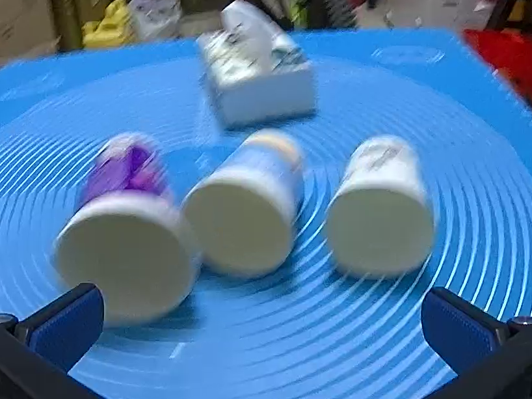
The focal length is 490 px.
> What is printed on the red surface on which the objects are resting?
The surface on which the objects are resting is blue, not red, and it bears a pattern of pale curved lines.
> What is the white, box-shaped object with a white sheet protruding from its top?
A tissue box
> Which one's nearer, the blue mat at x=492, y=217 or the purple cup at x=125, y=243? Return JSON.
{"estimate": "purple cup"}
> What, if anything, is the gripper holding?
Nothing
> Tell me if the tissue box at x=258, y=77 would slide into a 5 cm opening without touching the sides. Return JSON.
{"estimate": false}
